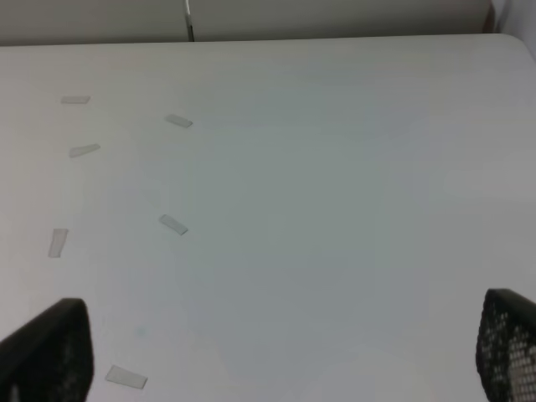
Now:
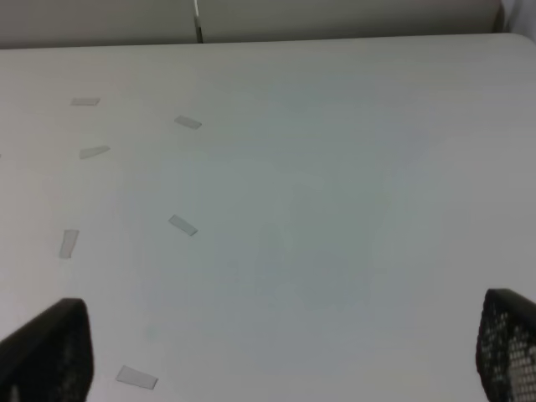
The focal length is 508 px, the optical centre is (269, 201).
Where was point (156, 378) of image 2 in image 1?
[145, 378]
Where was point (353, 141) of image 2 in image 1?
[344, 141]
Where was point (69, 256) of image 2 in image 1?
[58, 255]
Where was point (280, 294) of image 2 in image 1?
[270, 293]
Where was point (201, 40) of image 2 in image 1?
[192, 39]
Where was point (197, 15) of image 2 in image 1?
[188, 13]
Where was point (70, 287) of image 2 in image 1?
[62, 286]
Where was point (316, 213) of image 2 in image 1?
[306, 213]
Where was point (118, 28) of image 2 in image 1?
[109, 25]
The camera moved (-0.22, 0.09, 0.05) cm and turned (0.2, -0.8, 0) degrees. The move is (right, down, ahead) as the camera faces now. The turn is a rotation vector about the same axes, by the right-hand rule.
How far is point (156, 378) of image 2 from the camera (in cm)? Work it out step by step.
Match in image 1: (145, 378)
Lens distortion: small
Without the rotation = (145, 378) rotated by (-0.2, 0.8, 0) degrees = (152, 379)
Shift in x = 152 - 156 = -4 px, too small to triangulate
Depth ≈ 38.0 cm
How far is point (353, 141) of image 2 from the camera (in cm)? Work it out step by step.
Match in image 1: (344, 141)
Lens distortion: small
Without the rotation = (344, 141) rotated by (-0.2, 0.8, 0) degrees = (351, 143)
Shift in x = 351 - 353 = -2 px, too small to triangulate
Depth ≈ 55.7 cm
